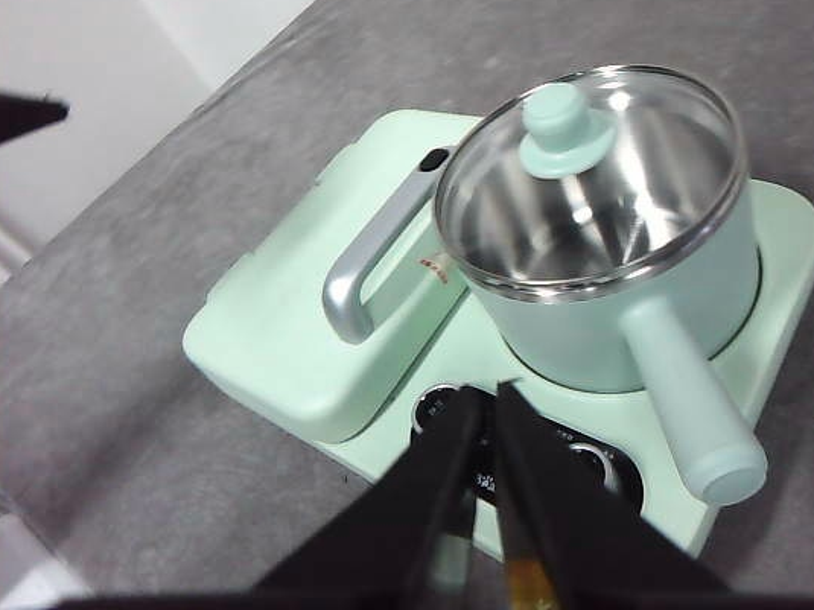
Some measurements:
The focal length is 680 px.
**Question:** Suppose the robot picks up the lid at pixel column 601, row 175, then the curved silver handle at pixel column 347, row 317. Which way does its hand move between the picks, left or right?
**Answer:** left

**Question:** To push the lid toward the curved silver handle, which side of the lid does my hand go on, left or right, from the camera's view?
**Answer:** right

